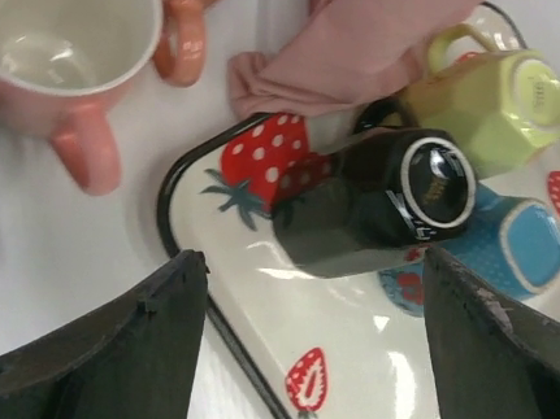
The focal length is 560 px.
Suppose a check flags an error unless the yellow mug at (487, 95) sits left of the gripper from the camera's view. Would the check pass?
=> No
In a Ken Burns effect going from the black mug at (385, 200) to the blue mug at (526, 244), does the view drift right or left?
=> Right
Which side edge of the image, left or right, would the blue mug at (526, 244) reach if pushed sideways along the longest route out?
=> Left
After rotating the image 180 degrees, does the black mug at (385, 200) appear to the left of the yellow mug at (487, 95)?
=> No
